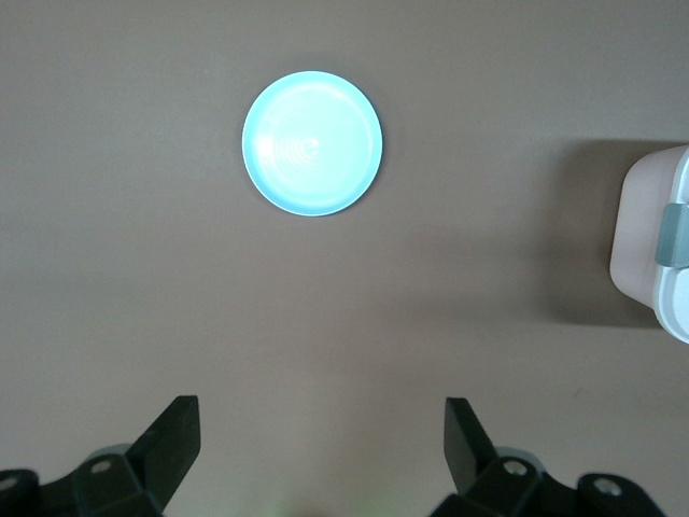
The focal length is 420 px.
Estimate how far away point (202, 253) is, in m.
0.598
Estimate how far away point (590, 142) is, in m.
0.554
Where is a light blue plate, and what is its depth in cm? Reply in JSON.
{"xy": [311, 144], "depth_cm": 56.0}
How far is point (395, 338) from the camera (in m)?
0.612
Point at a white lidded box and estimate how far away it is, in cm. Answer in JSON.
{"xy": [657, 241], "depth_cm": 46.3}
